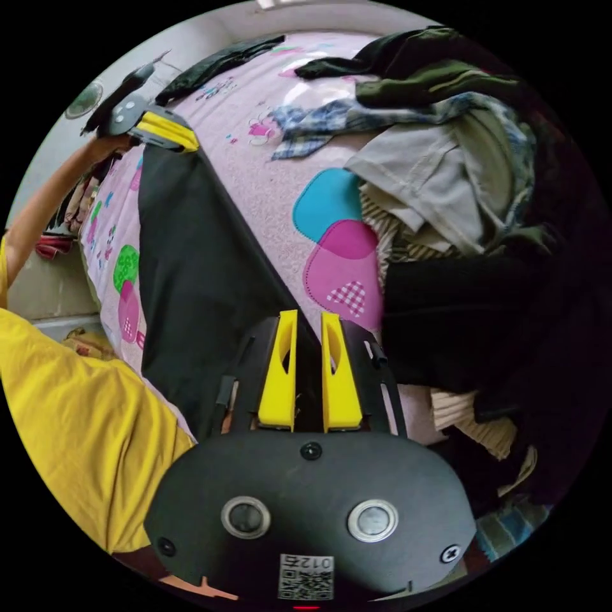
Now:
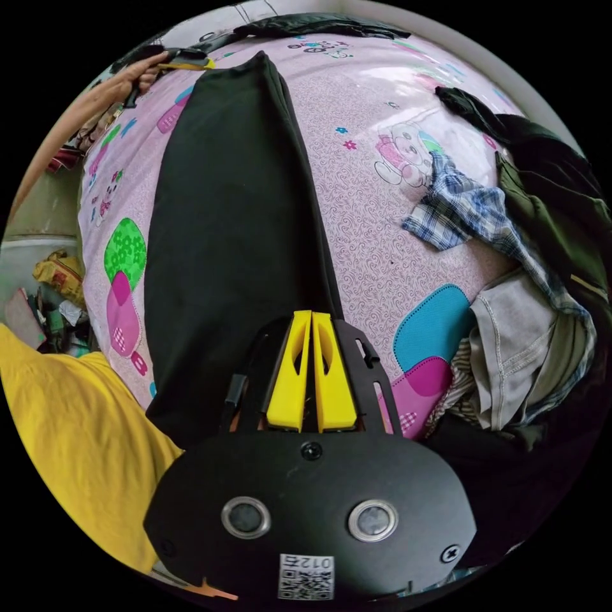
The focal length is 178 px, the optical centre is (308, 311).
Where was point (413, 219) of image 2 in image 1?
[277, 152]
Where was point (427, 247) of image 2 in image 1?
[294, 159]
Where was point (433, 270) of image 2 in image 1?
[306, 168]
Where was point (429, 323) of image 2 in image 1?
[319, 198]
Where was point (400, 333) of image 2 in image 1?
[295, 215]
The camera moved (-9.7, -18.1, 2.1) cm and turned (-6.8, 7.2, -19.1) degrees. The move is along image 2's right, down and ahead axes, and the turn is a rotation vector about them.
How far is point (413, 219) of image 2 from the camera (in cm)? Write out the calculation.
Match in image 1: (277, 152)
Lens distortion: too large to triangulate
Estimated depth ≈ 15.7 cm
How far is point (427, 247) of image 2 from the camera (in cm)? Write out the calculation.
Match in image 1: (294, 159)
Lens distortion: too large to triangulate
Estimated depth ≈ 16.7 cm
